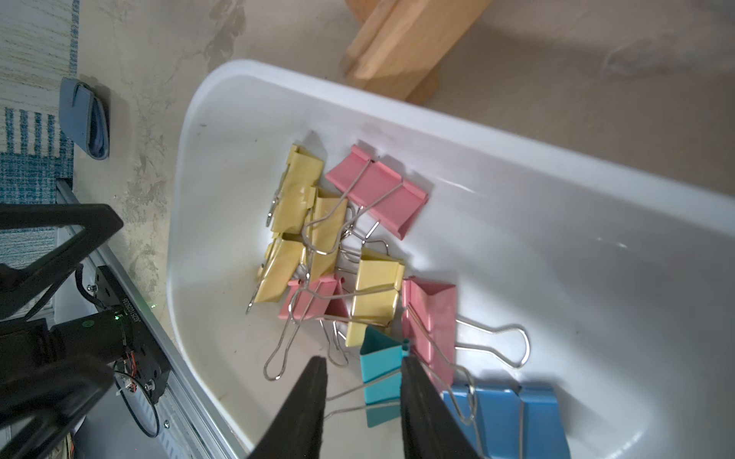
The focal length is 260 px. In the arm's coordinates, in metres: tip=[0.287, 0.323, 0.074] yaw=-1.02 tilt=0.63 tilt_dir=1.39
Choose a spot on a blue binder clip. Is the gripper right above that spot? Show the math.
Blue binder clip: pixel (519, 429)
Spot straight below the gripper: (407, 324)
Offset right in the image ≈ 0.052 m
Offset up in the image ≈ -0.033 m
Image right, in the arm's axes = (cos(yaw), sin(yaw)) = (cos(-1.02), sin(-1.02)) = (0.523, -0.852)
Image up, in the arm's axes = (-sin(yaw), cos(yaw)) = (0.852, 0.523)
Move = offset right × image right + offset up × image up = 0.052 × (0.523, -0.852) + (-0.033) × (0.852, 0.523) = (-0.001, -0.062) m
Target = tip + move = (0.287, 0.323) + (-0.001, -0.062) = (0.286, 0.261) m
Distance to move = √((-0.001)² + (-0.062)²) = 0.062 m
Lined up (within 0.02 m)? 0.062 ≥ 0.02, so no
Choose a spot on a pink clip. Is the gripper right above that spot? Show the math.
Pink clip: pixel (396, 211)
Spot straight below the gripper: (407, 324)
Offset right in the image ≈ -0.005 m
Offset up in the image ≈ 0.056 m
Image right, in the arm's axes = (cos(yaw), sin(yaw)) = (cos(-1.02), sin(-1.02)) = (0.523, -0.852)
Image up, in the arm's axes = (-sin(yaw), cos(yaw)) = (0.852, 0.523)
Move = offset right × image right + offset up × image up = -0.005 × (0.523, -0.852) + 0.056 × (0.852, 0.523) = (0.045, 0.034) m
Target = tip + move = (0.287, 0.323) + (0.045, 0.034) = (0.332, 0.357) m
Distance to move = √(0.045² + 0.034²) = 0.056 m
Lined up (within 0.02 m)? 0.056 ≥ 0.02, so no
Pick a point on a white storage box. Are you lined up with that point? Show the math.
White storage box: pixel (580, 249)
Spot straight below the gripper: (407, 324)
Offset right in the image ≈ 0.073 m
Offset up in the image ≈ 0.042 m
Image right, in the arm's axes = (cos(yaw), sin(yaw)) = (cos(-1.02), sin(-1.02)) = (0.523, -0.852)
Image up, in the arm's axes = (-sin(yaw), cos(yaw)) = (0.852, 0.523)
Move = offset right × image right + offset up × image up = 0.073 × (0.523, -0.852) + 0.042 × (0.852, 0.523) = (0.074, -0.040) m
Target = tip + move = (0.287, 0.323) + (0.074, -0.040) = (0.361, 0.283) m
Distance to move = √(0.074² + (-0.040)²) = 0.084 m
Lined up (within 0.02 m)? 0.084 ≥ 0.02, so no
